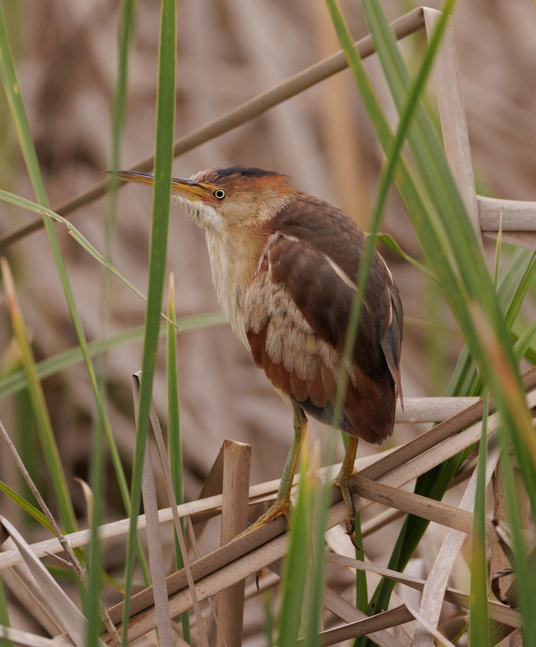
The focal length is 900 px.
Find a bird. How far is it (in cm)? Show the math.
Position in the image: (300, 305)
Edge pixels: (233, 168), (352, 536)
Apparent span = √((352 − 233)² + (536 − 168)²) = 387 px
Real span ≈ 22.8 cm
Depth = focal length × real span ÷ apparent span = 900 × 22.8 ÷ 387 = 53.0 cm
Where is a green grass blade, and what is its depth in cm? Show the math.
Position in the image: (176, 433)
Edge pixels: (171, 272), (189, 642)
Apparent span = √((189 − 171)² + (642 − 272)²) = 370 px
Real span ≈ 20.4 cm
Depth = focal length × real span ÷ apparent span = 900 × 20.4 ÷ 370 = 49.6 cm
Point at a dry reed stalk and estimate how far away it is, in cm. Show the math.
Position in the image: (454, 116)
Edge pixels: (434, 9), (481, 242)
Apparent span = √((481 − 434)² + (242 − 9)²) = 238 px
Real span ≈ 14.1 cm
Depth = focal length × real span ÷ apparent span = 900 × 14.1 ÷ 238 = 53.3 cm
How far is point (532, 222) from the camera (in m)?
0.512
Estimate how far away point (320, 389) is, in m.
0.528
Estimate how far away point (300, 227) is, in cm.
54.3
